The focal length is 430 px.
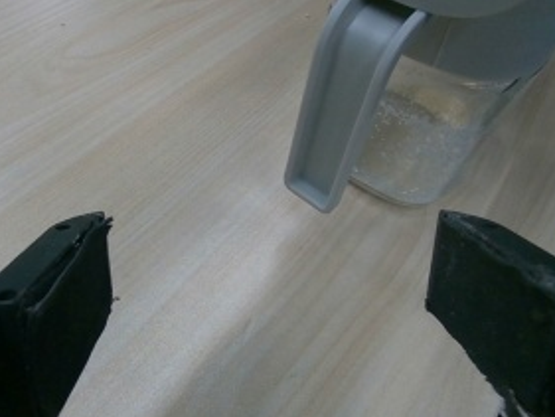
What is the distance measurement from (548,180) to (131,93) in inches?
8.28

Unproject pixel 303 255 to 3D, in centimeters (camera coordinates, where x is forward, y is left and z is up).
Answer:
(17.4, -1.0, -1.9)

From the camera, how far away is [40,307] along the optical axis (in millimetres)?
62

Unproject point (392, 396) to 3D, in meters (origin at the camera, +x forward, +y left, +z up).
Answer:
(0.145, -0.037, -0.062)

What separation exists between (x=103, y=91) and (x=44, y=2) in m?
0.11

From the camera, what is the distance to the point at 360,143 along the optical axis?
134 millimetres

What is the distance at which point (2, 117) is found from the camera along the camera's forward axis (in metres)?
0.20

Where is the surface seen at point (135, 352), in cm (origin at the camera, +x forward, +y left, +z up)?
(14.3, 4.9, -4.9)

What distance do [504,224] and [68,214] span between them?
0.19 metres

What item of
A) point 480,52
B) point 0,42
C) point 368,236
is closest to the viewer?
point 480,52

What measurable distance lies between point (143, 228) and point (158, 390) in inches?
2.54

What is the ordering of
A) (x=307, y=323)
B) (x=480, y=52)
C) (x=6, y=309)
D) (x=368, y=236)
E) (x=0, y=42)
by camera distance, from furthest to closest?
(x=0, y=42), (x=368, y=236), (x=307, y=323), (x=480, y=52), (x=6, y=309)

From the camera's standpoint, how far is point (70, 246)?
0.247 ft

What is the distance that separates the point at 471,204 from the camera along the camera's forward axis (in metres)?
0.20

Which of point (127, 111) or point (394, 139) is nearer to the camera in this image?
point (394, 139)

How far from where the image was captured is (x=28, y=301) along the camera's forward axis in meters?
0.06

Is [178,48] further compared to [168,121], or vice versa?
[178,48]

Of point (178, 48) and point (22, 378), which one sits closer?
point (22, 378)

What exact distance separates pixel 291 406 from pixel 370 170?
0.10 metres

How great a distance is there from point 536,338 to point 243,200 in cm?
13.0

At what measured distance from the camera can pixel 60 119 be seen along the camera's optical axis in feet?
0.67

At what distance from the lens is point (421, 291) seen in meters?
0.17

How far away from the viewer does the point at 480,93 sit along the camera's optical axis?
0.15 m
